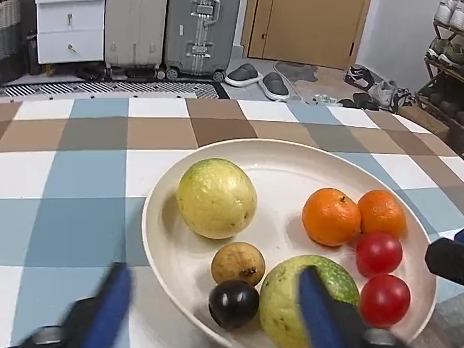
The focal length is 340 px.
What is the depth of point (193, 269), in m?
0.203
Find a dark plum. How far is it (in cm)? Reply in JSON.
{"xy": [233, 305], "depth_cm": 16.0}
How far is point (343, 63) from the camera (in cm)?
290.5
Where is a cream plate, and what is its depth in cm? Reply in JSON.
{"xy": [278, 168], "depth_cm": 28.3}
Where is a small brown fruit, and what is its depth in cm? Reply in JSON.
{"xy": [238, 263], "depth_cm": 18.3}
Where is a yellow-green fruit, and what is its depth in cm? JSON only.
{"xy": [215, 198], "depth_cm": 20.0}
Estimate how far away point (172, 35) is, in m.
1.743
